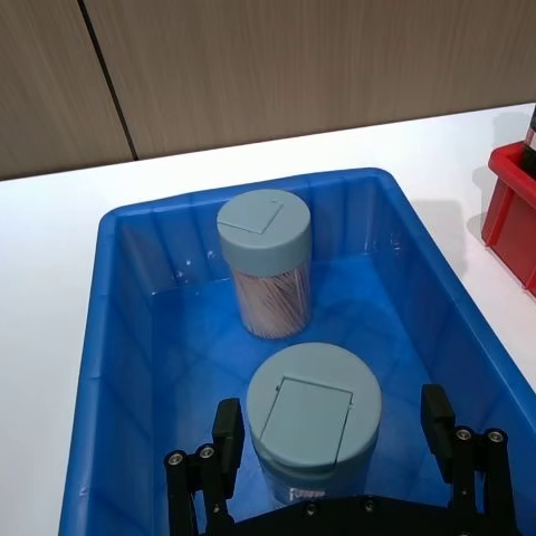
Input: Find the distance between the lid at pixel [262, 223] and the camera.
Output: 22.2 cm or so.
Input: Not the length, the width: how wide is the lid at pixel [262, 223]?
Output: I'd estimate 4.5 cm.
